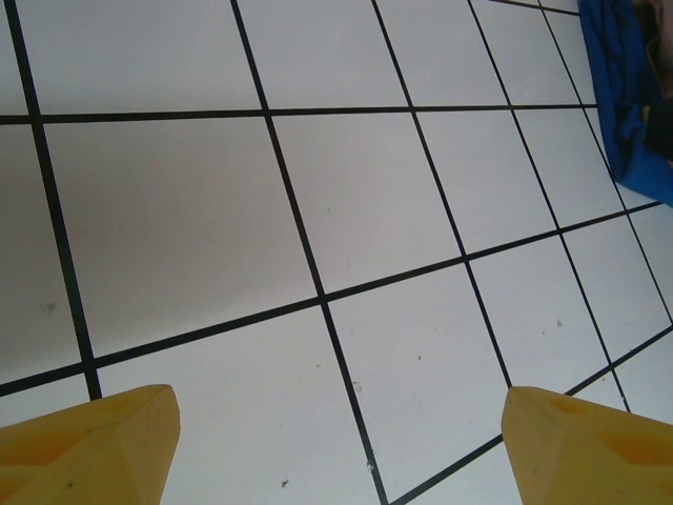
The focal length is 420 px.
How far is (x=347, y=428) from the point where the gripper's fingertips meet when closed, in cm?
10.6

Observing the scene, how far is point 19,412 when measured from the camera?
13.9 centimetres

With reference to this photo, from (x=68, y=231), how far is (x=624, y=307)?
359mm

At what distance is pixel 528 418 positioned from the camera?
0.273 feet

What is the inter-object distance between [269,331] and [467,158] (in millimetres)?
177

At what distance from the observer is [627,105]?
0.37 meters

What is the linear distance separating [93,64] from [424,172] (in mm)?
179

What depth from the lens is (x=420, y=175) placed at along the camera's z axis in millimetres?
251

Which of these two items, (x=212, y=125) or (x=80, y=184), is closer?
(x=80, y=184)

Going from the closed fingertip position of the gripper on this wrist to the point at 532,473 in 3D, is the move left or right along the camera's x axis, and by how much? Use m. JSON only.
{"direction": "right", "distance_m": 0.038}

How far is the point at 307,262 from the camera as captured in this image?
0.663ft

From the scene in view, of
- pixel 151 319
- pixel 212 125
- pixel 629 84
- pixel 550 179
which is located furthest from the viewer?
pixel 629 84

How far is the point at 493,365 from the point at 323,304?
11.2cm

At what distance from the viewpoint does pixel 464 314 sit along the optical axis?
0.24 m

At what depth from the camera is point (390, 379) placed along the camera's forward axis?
0.676ft

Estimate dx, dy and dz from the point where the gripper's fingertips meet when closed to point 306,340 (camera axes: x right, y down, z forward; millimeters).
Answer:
(-14, 5, 98)

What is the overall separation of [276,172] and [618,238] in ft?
0.95

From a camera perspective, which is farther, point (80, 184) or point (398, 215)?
point (398, 215)

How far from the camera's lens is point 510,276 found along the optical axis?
0.26 m

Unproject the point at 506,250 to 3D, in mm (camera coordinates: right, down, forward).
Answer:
(111, -3, 269)

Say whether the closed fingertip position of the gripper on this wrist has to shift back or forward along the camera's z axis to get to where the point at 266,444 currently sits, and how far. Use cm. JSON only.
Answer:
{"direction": "forward", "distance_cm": 7.8}

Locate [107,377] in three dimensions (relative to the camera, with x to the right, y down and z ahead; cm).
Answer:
(-8.4, 4.5, 15.3)

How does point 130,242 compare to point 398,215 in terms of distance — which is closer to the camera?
point 130,242

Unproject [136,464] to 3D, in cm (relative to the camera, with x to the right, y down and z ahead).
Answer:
(-3.6, 3.8, 7.6)

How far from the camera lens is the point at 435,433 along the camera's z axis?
0.21 m

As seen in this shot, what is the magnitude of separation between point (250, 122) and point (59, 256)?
10.5 cm

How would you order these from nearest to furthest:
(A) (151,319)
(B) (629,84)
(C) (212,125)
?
(A) (151,319), (C) (212,125), (B) (629,84)
